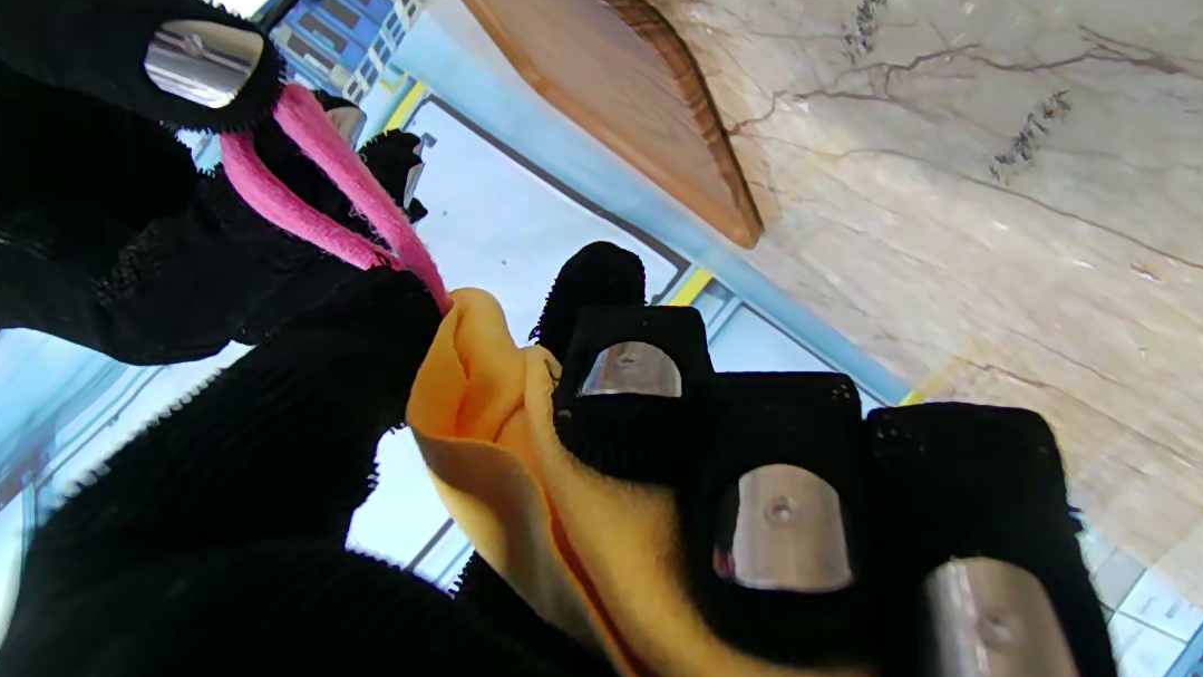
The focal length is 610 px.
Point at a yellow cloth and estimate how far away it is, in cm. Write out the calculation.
Location: (569, 528)
Opposite edges: (541, 616), (666, 489)
Size in the image = sqrt((666 - 541)^2 + (616 - 489)^2) = 178 px
Real size: about 2.0 cm
Depth = focal length * real size / size in the image = 610 * 2.0 / 178 = 6.9 cm
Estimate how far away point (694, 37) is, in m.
0.261
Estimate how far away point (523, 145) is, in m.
0.744
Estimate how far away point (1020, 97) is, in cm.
15.0
